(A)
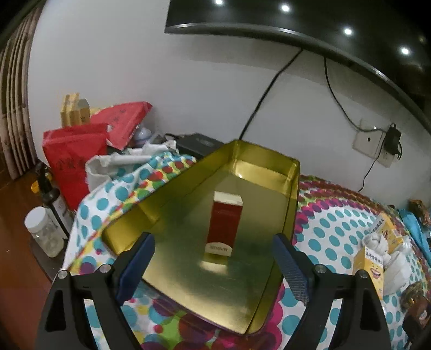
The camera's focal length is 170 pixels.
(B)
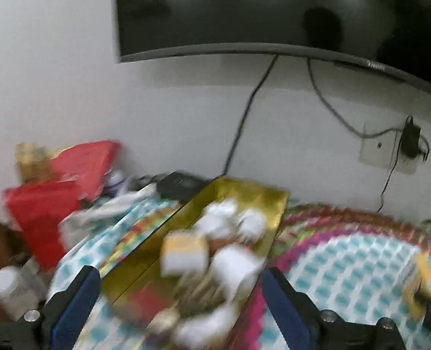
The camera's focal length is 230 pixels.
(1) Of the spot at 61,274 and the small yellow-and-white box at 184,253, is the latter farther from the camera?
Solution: Nope
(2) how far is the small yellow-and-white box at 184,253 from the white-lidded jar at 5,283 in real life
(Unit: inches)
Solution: That's roughly 14.8 inches.
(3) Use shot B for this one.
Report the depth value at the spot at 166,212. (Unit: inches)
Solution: That's 16.9 inches.
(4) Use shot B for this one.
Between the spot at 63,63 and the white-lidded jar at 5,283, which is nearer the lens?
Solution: It's the white-lidded jar at 5,283.
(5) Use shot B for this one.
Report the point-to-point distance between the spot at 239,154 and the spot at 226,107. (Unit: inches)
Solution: Approximately 4.3 inches.
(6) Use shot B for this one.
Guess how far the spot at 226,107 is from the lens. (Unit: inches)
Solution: 19.2 inches or so.
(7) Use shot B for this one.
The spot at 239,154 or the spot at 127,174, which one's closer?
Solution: Should be the spot at 239,154.
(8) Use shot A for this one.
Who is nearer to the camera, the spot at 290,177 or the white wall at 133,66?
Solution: Going with the spot at 290,177.
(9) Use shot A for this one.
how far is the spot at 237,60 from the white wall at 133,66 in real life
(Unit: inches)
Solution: approx 13.2 inches
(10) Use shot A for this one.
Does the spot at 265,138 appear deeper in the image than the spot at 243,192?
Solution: Yep
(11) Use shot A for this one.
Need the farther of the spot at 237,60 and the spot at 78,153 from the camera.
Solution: The spot at 237,60 lies farther out.
